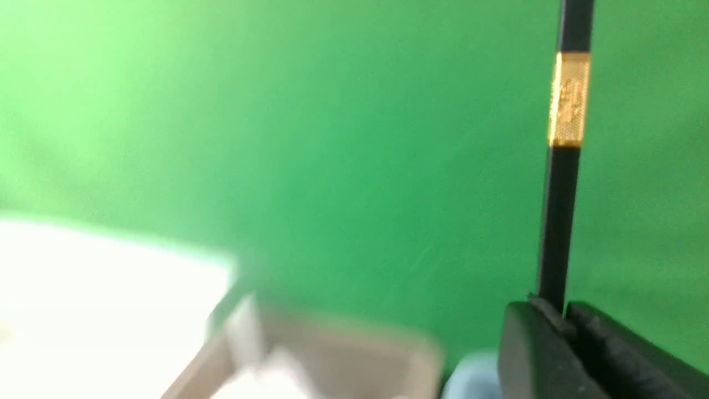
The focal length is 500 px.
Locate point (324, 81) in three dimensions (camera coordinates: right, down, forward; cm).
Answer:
(-3.3, -10.5, 41.5)

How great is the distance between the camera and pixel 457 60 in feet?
1.22

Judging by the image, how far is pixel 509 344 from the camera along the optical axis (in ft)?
0.33

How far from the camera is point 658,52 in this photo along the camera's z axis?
0.31m

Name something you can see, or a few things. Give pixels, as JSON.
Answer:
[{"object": "single chopstick", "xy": [558, 221]}]

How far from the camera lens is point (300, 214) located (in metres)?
0.47

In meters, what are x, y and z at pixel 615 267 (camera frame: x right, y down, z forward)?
(0.181, 0.043, 0.365)

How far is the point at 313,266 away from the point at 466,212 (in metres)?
0.16

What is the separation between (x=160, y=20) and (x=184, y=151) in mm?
119

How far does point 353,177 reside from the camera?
1.433ft

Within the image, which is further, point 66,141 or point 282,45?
point 66,141

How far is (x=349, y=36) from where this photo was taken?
0.40 meters

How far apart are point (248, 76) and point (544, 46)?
0.797 feet

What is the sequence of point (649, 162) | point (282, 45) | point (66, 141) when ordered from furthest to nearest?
point (66, 141), point (282, 45), point (649, 162)

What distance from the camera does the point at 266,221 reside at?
48.8cm

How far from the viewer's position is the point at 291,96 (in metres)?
0.43

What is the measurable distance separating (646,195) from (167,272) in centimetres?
46.3
